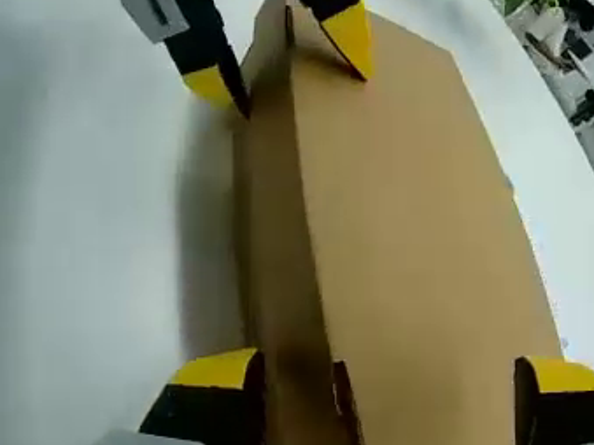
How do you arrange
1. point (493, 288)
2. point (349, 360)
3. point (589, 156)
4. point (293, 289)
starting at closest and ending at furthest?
point (349, 360) → point (293, 289) → point (493, 288) → point (589, 156)

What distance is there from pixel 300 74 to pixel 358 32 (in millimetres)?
32

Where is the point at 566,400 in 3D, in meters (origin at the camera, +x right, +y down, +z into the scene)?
(0.065, 0.048, 0.067)

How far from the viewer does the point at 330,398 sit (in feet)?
0.330

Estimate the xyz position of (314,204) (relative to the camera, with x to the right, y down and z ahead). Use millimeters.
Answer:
(6, -6, 126)

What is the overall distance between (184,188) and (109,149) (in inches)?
2.05

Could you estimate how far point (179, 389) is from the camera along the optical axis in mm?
88

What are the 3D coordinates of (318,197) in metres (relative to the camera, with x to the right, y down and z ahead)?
(0.007, -0.009, 0.127)

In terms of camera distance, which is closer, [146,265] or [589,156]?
[146,265]

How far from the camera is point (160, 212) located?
0.639ft

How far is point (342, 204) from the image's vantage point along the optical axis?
0.430 feet

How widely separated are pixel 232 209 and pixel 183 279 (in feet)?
0.174

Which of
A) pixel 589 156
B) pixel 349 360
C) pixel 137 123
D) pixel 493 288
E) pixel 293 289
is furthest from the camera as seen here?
pixel 589 156

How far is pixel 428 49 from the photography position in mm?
234

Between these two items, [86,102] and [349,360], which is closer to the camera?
[349,360]

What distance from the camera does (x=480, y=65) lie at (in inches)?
21.91

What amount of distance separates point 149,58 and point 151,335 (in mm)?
183

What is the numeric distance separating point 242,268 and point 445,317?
107mm

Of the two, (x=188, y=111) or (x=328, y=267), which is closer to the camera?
(x=328, y=267)

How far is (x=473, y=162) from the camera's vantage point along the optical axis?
19.1cm

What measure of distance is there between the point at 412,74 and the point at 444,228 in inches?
4.17

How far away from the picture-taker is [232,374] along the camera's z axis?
97 millimetres

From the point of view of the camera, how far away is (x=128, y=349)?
158mm
